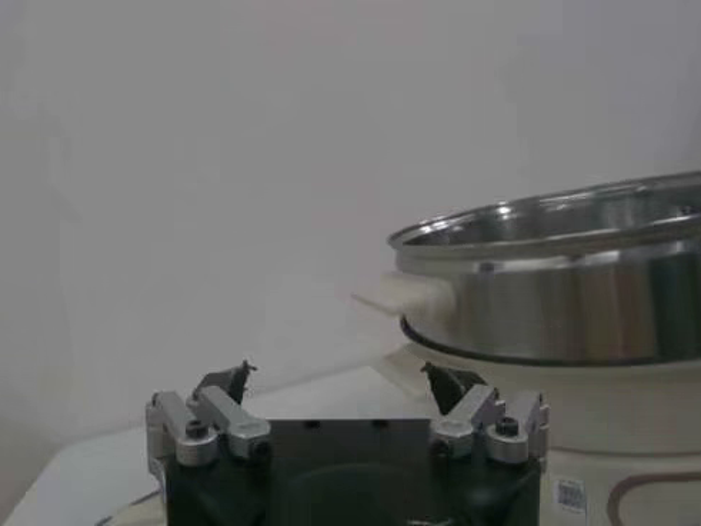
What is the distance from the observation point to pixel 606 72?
77.1cm

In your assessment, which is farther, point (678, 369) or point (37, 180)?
point (37, 180)

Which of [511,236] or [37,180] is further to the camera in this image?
[37,180]

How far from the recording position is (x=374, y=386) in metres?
0.646

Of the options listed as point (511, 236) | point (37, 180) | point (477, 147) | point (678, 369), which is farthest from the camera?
point (477, 147)

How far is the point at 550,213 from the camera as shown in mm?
489

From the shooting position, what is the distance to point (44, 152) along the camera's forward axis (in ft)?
1.906

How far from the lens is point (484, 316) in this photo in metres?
0.284

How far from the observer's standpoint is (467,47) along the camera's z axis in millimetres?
711

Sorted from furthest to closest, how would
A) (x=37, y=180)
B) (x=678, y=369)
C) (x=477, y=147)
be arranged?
(x=477, y=147)
(x=37, y=180)
(x=678, y=369)

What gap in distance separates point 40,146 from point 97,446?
0.403 metres

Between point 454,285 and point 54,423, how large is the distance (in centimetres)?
62.7

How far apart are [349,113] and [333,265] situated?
0.723 ft

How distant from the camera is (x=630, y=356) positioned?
0.256 metres

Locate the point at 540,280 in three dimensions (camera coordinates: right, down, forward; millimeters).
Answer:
(103, 10, 265)

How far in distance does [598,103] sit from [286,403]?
670 millimetres

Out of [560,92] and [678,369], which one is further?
[560,92]

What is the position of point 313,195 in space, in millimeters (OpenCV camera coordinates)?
(-56, -98, 681)

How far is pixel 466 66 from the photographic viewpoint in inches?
28.11

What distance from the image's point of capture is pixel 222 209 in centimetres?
65.0

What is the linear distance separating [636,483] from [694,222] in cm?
14.4

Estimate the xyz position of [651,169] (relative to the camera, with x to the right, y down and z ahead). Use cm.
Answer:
(49.6, -15.4, 81.3)

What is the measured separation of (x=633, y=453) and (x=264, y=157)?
0.539 meters
